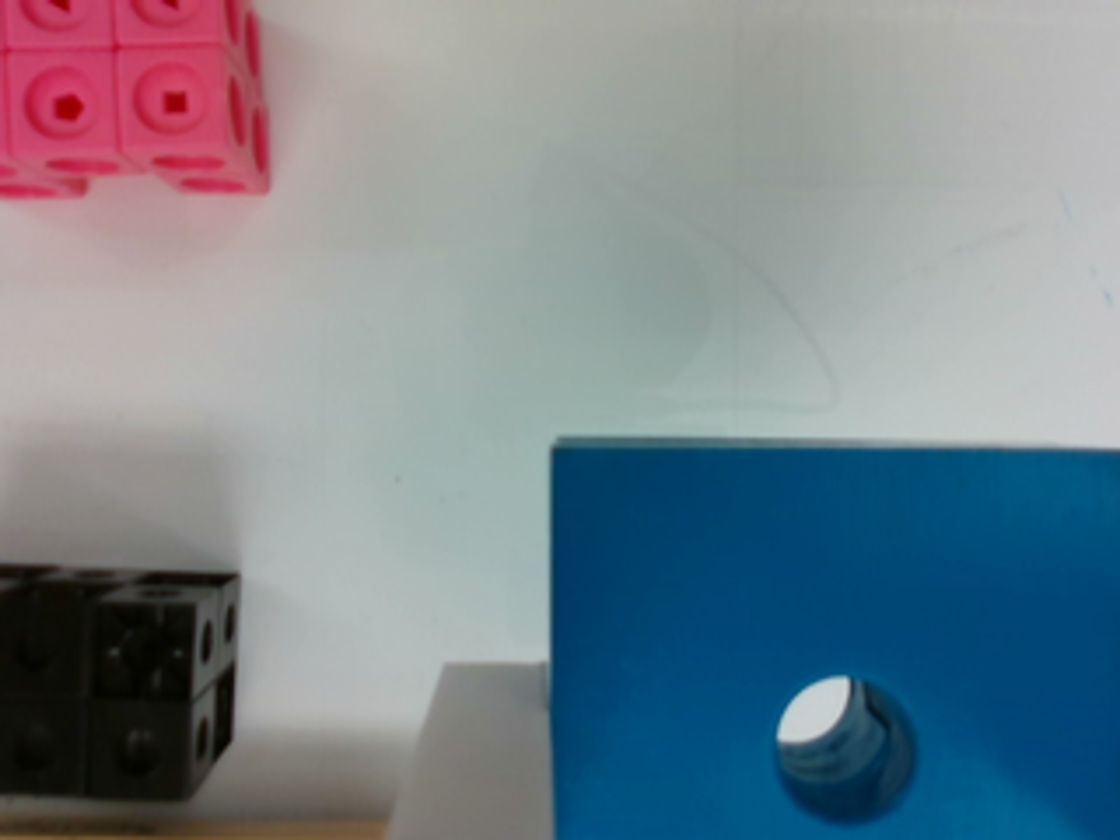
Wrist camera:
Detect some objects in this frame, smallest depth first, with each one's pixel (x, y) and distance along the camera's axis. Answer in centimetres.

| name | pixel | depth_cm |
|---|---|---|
| pink cube block | [190, 117] | 20.3 |
| black cube block | [43, 740] | 20.3 |
| pink cube block | [64, 110] | 20.3 |
| black cube block | [43, 621] | 20.5 |
| black cube block | [152, 642] | 20.7 |
| black cube block | [138, 750] | 20.7 |
| pink cube block | [26, 187] | 22.6 |
| black cube block | [229, 586] | 23.1 |
| black cube block | [8, 572] | 23.2 |
| black cube block | [229, 684] | 23.5 |

